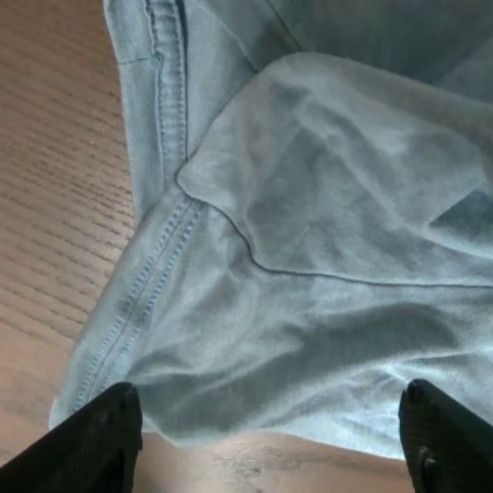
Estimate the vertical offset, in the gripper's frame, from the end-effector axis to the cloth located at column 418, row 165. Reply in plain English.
Shift 34 millimeters up.

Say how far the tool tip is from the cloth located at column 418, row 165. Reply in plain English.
89 millimeters away.

